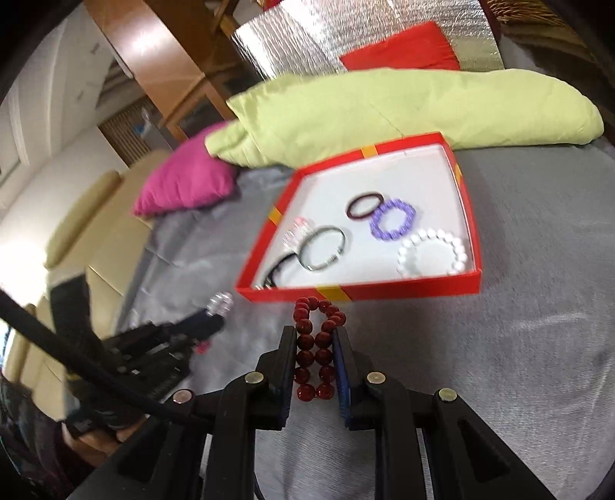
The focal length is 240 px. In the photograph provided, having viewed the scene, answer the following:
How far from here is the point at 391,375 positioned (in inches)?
6.22

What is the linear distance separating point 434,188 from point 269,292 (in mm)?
232

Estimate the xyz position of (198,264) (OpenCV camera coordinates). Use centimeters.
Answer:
(-23.7, -1.4, 45.5)

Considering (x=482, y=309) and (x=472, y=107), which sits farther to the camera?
(x=472, y=107)

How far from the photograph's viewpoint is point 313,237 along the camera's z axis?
30.4 centimetres

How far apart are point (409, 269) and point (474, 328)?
0.08m

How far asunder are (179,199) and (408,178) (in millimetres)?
614

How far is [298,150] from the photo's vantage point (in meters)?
0.42

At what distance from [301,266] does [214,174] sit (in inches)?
17.18

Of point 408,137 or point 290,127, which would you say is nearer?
point 408,137

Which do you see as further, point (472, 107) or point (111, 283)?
point (111, 283)

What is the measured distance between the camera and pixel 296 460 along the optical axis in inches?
5.68

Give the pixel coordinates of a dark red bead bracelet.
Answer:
(316,342)

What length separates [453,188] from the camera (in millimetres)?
232

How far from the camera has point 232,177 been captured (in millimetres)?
580

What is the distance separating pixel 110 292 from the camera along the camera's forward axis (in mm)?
556

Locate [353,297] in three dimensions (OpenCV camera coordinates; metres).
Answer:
(0.038, 0.024, 0.212)

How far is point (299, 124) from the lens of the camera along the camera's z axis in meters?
0.38
